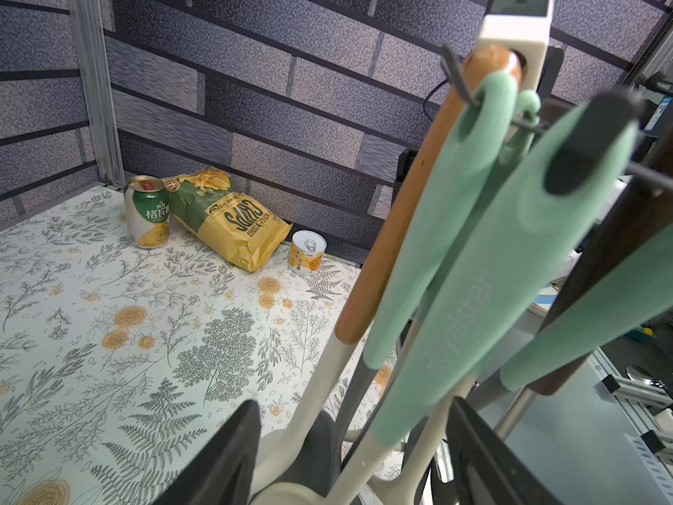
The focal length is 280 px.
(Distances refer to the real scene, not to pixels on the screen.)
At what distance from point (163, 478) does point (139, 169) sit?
2.192ft

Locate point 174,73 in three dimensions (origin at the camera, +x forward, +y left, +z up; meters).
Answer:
(0.605, 0.336, 0.351)

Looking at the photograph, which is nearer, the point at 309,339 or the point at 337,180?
the point at 309,339

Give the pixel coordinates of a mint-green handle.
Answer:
[457,306]

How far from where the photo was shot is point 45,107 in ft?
1.827

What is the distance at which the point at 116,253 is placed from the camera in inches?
20.84

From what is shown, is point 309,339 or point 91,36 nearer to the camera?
point 309,339

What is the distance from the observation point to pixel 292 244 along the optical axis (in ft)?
1.986

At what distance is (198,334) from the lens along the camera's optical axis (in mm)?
449

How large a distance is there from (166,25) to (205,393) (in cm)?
63.3

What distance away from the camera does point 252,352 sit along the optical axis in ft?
1.474

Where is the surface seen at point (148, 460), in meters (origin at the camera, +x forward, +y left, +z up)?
(0.319, 0.204, -0.212)

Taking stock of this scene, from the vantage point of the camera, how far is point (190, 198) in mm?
562

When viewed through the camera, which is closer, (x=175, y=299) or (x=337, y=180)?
(x=175, y=299)

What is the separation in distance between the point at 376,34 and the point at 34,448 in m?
0.722

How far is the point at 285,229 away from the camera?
716 mm

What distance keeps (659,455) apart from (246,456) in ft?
2.641

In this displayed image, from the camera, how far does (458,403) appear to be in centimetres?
8.7

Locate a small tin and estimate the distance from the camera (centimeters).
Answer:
[308,253], 59.5 centimeters
